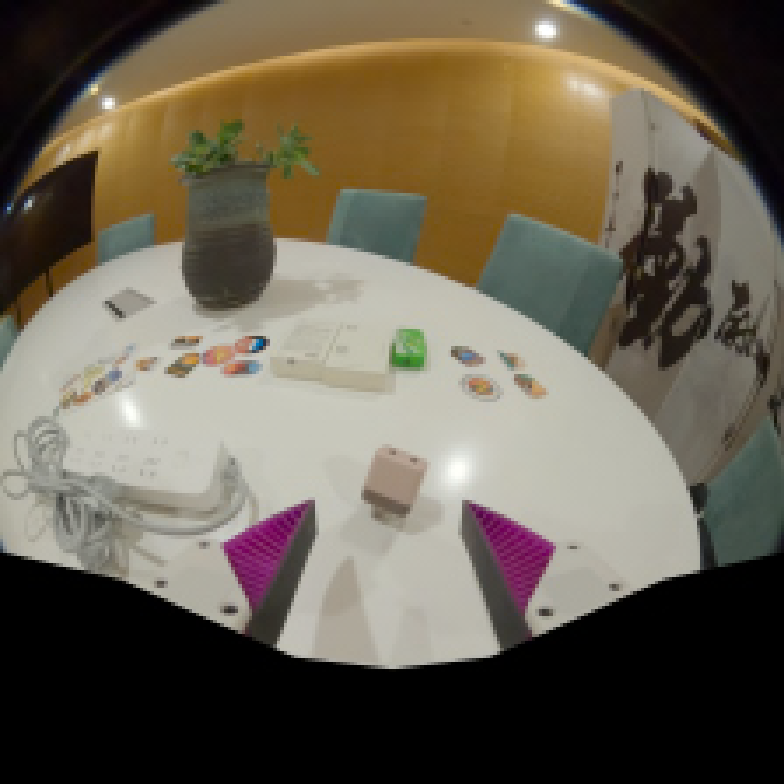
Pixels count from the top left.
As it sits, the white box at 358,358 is 1 inch tall.
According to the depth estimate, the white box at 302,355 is 15 inches from the camera.
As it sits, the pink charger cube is 3 inches tall.
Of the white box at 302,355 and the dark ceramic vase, the white box is less tall.
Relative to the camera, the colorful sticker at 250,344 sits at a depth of 17 inches.
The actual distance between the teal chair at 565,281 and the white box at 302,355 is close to 34 inches.
